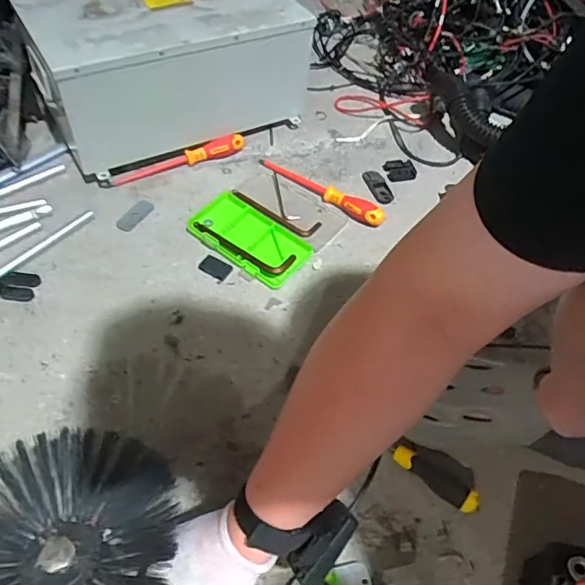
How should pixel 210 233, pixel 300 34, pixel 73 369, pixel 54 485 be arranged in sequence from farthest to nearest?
pixel 300 34 > pixel 210 233 > pixel 73 369 > pixel 54 485

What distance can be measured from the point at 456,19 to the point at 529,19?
0.148 meters

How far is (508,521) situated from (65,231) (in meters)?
0.728

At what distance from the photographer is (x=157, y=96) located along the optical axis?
2.716ft

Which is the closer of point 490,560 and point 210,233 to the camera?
point 490,560

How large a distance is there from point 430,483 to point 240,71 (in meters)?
0.719

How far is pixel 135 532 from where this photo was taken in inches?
18.13

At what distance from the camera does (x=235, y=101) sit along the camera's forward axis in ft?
3.175

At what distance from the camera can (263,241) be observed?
2.653ft

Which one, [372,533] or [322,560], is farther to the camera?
[372,533]

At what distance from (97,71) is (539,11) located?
3.011ft

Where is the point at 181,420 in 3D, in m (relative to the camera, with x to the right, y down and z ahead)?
(-0.137, 0.159, 0.638)

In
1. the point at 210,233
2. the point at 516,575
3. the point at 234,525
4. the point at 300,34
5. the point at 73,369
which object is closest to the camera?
the point at 234,525

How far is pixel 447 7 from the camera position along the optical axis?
3.731 feet

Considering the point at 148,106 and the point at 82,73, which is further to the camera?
the point at 148,106

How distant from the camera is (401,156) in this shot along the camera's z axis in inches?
38.23

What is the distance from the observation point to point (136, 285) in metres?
0.753

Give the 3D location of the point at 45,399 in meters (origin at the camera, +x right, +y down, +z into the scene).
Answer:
(-0.308, 0.134, 0.640)

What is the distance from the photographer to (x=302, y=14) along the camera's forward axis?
0.845 meters

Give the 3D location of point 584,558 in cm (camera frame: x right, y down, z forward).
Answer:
(28.2, 25.7, 49.6)

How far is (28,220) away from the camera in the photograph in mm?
795

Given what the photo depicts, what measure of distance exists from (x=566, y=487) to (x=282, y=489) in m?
0.414

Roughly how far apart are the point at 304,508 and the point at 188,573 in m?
0.114
